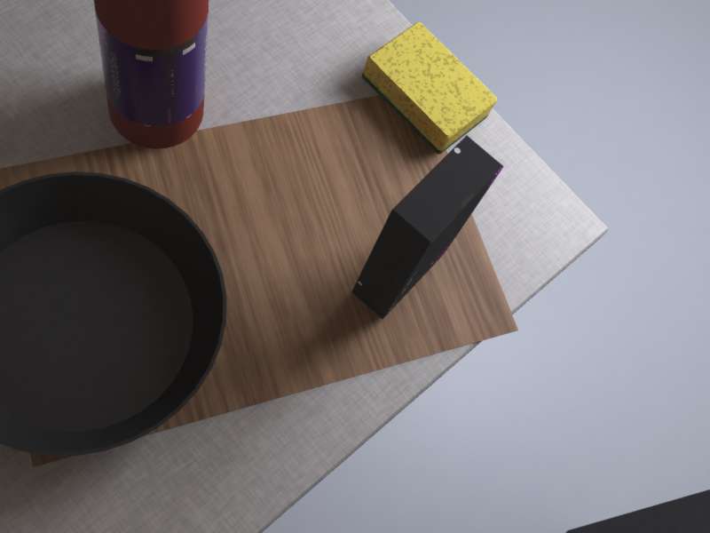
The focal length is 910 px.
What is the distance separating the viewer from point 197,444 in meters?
0.752

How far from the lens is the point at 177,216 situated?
0.779 meters

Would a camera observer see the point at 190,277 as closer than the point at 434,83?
Yes

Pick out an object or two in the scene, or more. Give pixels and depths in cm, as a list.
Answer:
- sponge (428, 87): 88.2 cm

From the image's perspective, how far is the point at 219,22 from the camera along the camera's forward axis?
910 mm

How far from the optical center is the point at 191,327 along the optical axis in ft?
2.568

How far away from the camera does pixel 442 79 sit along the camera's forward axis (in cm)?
88.9

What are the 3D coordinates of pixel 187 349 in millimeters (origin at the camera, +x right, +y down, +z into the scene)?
(-142, 70, 775)

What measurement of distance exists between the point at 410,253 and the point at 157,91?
0.254 m

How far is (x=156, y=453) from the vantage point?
29.26 inches

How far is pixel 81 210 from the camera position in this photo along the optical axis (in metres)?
0.795

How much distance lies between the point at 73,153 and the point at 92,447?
0.281m

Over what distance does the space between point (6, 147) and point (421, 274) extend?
388 millimetres

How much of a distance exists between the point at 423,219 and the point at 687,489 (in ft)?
3.452

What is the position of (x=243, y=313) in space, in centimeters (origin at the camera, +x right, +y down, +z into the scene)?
(-9.7, 4.1, 80.0)

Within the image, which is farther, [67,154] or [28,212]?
[67,154]

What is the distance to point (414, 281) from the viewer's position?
31.27 inches

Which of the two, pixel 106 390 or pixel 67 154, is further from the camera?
pixel 67 154
